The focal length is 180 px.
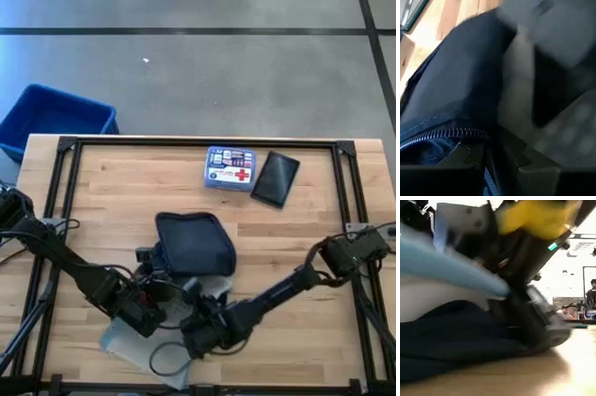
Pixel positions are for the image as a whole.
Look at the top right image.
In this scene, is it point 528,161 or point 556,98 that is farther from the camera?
point 556,98

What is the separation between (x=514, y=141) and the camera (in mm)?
79

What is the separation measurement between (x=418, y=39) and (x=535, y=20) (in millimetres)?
353

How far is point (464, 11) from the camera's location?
33.4 centimetres

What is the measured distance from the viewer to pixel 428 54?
0.327m

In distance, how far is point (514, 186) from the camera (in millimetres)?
62

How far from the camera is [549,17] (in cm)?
6.8

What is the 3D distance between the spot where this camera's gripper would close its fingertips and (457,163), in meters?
0.053

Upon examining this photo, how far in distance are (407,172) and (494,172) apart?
2.40 inches

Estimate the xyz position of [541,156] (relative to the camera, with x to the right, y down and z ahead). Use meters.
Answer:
(0.016, 0.021, 0.068)

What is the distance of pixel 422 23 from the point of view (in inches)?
14.69

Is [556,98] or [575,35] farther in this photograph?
[556,98]

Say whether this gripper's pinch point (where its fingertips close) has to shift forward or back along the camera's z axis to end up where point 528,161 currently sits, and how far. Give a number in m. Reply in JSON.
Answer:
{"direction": "back", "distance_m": 0.048}

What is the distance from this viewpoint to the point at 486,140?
3.22 inches

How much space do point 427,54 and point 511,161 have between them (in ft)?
1.044

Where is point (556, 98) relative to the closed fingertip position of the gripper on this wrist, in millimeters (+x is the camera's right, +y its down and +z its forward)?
(50, -20, 31)

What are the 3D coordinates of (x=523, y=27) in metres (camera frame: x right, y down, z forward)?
(0.011, -0.030, 0.077)

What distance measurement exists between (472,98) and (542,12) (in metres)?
0.061

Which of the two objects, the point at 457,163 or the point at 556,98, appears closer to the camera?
the point at 457,163

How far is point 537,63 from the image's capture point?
0.468ft

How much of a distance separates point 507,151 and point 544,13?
5.4 centimetres

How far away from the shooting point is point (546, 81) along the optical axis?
0.142 meters

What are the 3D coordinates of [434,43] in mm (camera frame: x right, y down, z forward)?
(-126, -107, 332)

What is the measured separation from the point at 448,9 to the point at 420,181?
15.39 inches
